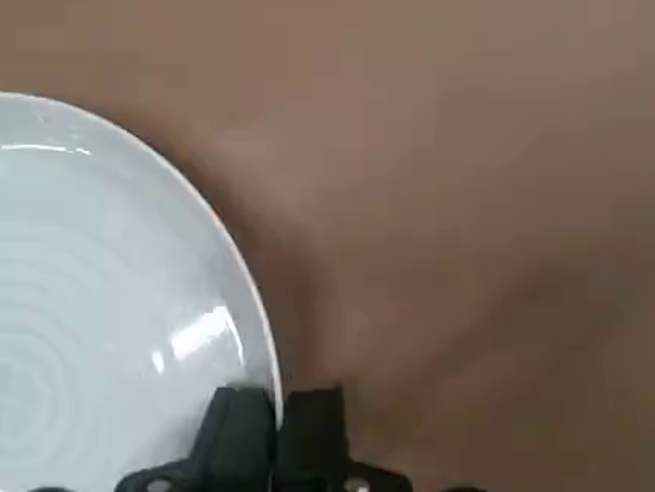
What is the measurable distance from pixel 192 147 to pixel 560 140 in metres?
0.111

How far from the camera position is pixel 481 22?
0.179 meters

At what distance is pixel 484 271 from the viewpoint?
0.179 metres

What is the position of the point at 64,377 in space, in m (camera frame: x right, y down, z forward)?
(-0.080, 0.040, 0.183)

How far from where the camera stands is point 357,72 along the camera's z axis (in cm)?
18.2

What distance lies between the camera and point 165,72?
0.188 m

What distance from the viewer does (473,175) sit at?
0.588 feet

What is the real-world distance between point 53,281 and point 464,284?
12.4 cm

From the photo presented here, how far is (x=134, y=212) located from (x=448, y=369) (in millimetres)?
104

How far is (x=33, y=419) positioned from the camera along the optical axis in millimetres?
185

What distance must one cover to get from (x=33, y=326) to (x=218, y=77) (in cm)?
9.6

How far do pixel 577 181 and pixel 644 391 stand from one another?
0.064m

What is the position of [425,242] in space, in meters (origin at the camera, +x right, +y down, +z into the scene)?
(0.029, -0.001, 0.180)

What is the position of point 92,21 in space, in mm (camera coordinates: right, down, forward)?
(-76, -73, 192)

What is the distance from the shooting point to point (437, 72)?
0.180 metres

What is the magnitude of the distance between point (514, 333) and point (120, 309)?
0.384 feet

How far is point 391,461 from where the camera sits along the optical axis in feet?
0.594

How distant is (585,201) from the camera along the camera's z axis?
177mm
